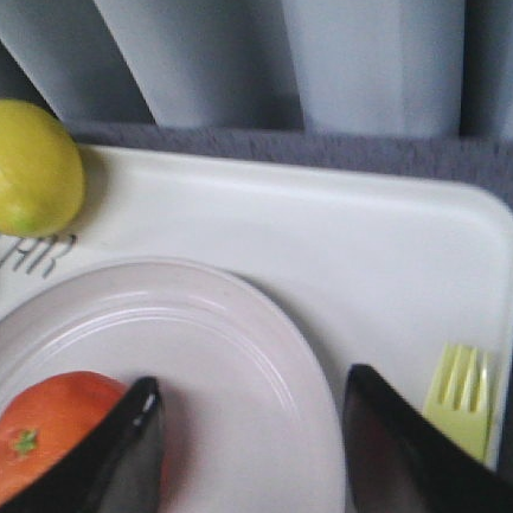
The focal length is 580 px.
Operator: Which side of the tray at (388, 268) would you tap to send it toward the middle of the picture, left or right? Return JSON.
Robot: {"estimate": "right"}
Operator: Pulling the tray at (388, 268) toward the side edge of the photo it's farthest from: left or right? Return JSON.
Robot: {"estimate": "left"}
